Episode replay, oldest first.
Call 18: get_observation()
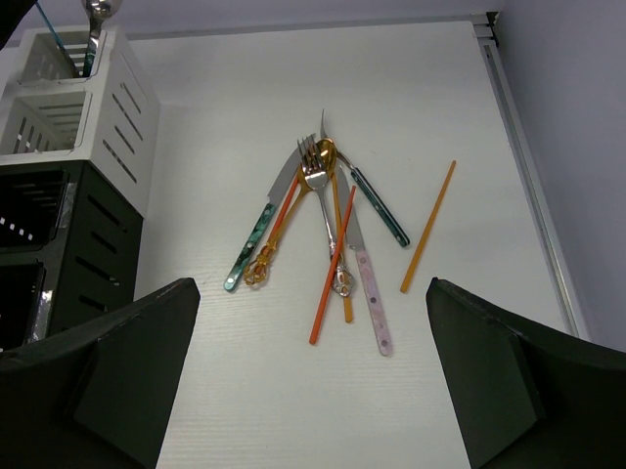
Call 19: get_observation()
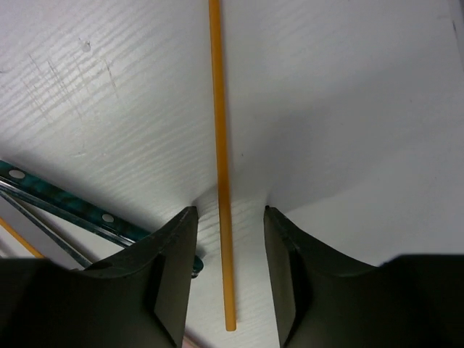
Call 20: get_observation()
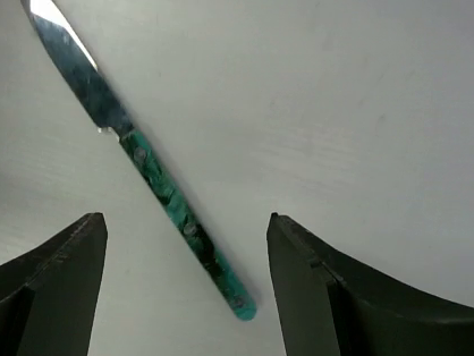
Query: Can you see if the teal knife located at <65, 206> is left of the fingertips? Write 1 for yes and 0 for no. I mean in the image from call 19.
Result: 1
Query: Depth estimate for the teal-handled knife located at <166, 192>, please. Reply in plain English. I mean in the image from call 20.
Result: Roughly 0.234 m.
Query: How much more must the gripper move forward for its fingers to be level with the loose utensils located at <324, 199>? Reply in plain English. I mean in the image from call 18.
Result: That'd be 0.254 m.
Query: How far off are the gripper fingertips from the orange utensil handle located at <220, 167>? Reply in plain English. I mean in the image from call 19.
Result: Distance is 0.026 m.
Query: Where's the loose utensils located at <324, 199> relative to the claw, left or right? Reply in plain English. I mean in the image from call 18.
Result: My answer: right.
